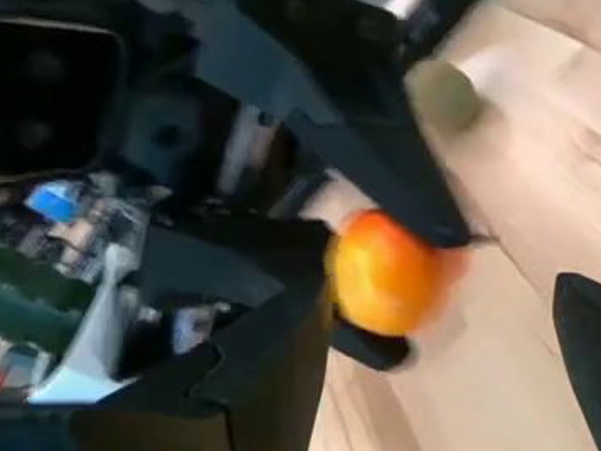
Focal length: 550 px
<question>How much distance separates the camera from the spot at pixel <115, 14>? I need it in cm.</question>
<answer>Maybe 15.3 centimetres.</answer>
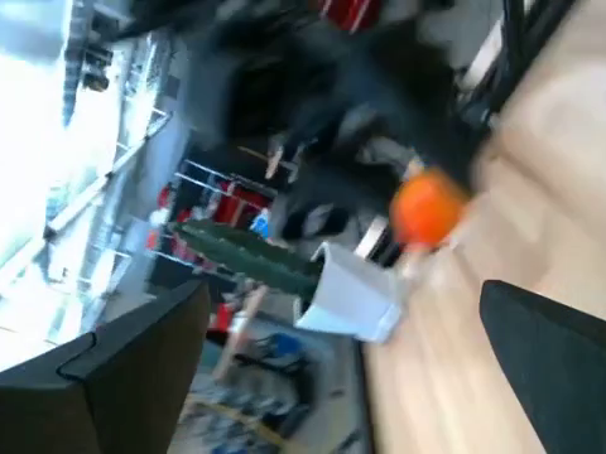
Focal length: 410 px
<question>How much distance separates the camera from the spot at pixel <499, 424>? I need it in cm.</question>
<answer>Maybe 38.3 centimetres.</answer>
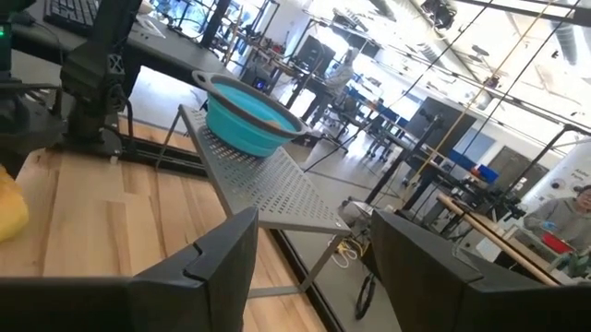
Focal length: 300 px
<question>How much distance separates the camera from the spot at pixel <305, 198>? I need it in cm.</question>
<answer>Maybe 50.5 centimetres.</answer>
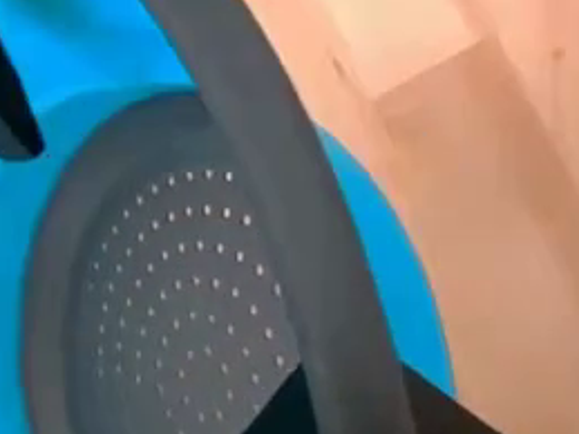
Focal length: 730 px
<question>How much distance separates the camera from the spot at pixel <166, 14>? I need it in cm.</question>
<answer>Maybe 7.1 centimetres.</answer>
